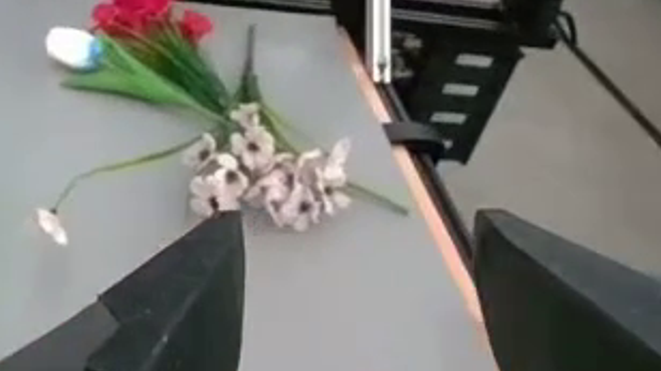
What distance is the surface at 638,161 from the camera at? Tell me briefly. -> Measured from the camera, the surface at 638,161 is 257.8 centimetres away.
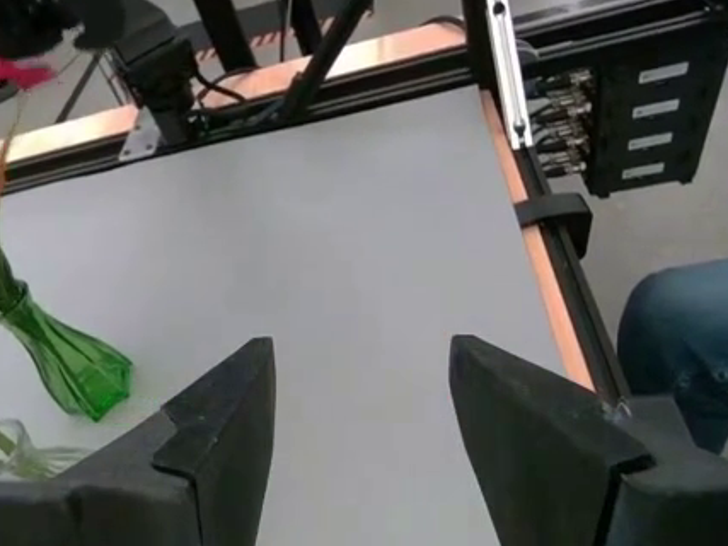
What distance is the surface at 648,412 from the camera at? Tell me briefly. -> Measured from the camera, the surface at 648,412 is 30.6 centimetres away.
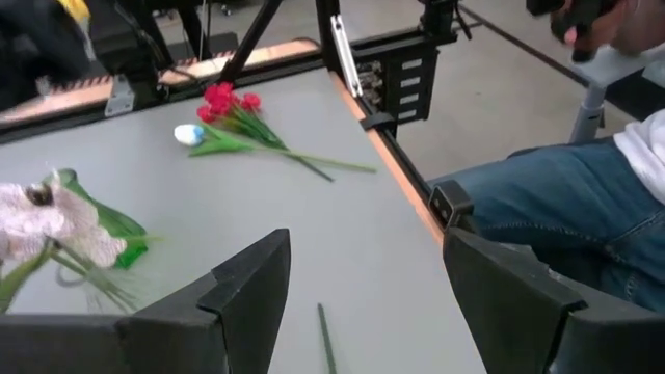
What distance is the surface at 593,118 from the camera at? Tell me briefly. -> Measured from the camera, the surface at 593,118 is 70.7 centimetres away.
